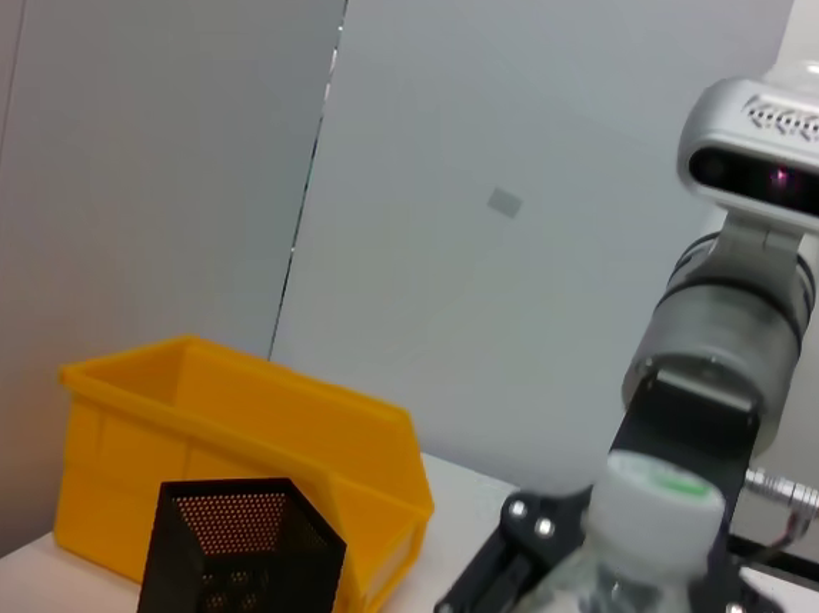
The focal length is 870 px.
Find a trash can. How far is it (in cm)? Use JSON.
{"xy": [256, 449], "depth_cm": 48.2}
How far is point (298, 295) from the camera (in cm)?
89.1
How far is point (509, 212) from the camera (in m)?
0.837
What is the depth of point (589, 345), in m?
0.837
